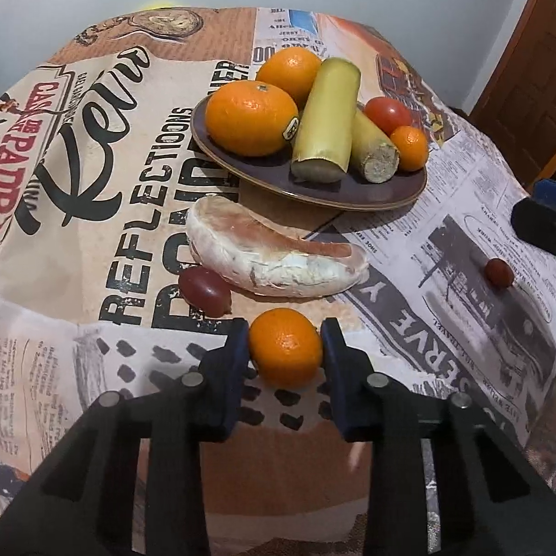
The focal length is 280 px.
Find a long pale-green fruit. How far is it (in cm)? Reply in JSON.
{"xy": [323, 143], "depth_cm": 15.9}
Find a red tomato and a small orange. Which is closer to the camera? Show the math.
Red tomato: at (386, 112), depth ≈ 21.0 cm
Small orange: at (284, 341), depth ≈ 10.2 cm
Depths: 10.2 < 21.0
Closer: small orange
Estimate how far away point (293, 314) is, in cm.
11.1
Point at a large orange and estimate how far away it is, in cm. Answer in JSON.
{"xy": [251, 118], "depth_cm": 15.7}
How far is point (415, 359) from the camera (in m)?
0.131
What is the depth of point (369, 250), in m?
0.171
